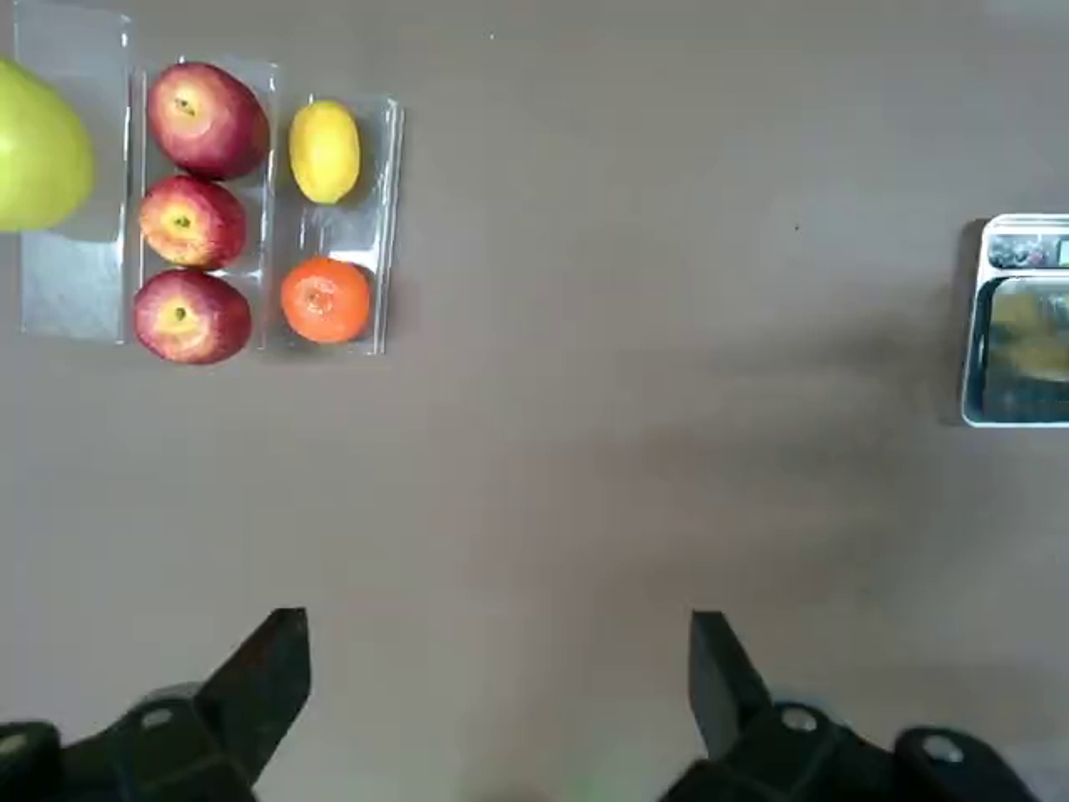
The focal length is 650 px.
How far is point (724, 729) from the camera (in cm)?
11.1
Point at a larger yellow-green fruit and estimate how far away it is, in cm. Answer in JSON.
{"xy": [39, 147], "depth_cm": 40.6}
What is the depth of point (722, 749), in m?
0.110
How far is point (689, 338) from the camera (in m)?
0.638
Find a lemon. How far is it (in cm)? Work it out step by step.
Position in the image: (323, 151)
Opposite edges: (320, 101), (330, 204)
Apparent span = √((330 − 320)² + (204 − 101)²) = 103 px
Actual span ≈ 8.2 cm
Distance from the camera = focal length × actual span / apparent span = 650 × 8.2 / 103 = 51.7 cm
